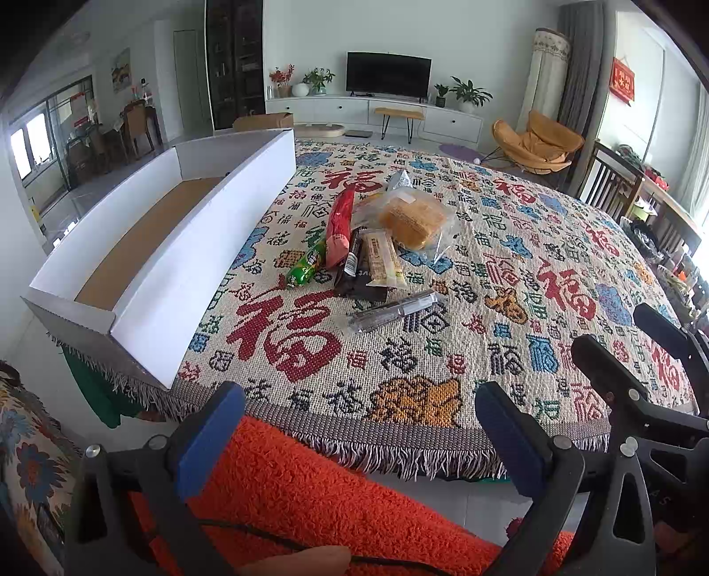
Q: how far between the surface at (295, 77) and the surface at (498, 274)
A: Approximately 324.2 centimeters.
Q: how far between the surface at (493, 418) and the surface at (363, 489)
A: Approximately 12.5 centimeters.
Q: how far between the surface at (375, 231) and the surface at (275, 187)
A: Approximately 21.9 centimeters.
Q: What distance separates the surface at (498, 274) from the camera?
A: Approximately 34.2 centimeters.
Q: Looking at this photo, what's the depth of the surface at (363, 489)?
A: Approximately 16.3 centimeters.
